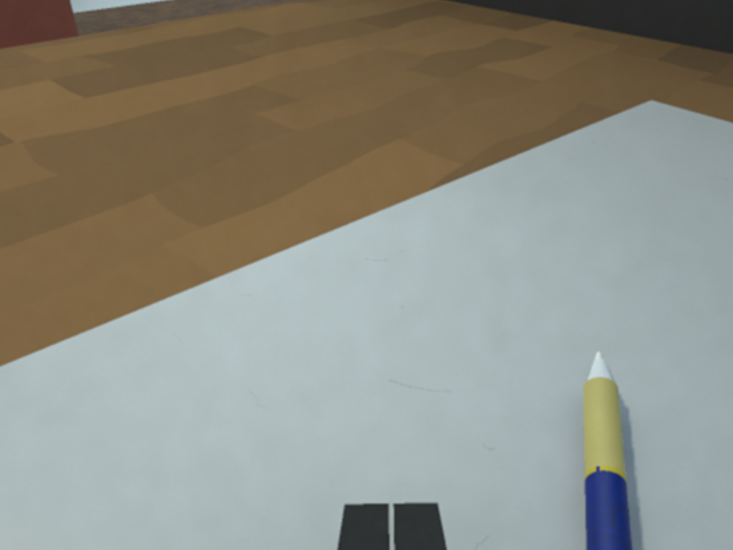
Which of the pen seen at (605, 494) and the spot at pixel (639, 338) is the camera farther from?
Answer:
The spot at pixel (639, 338).
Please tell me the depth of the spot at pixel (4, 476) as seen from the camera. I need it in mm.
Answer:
Around 153 mm.
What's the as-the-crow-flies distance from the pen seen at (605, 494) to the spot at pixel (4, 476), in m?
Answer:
Around 0.147 m.
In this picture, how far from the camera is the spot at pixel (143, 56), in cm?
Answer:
Around 47.0 cm.
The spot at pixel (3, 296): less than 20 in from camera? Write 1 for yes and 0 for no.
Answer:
1
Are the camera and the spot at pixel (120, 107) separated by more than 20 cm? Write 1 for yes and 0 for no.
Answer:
1
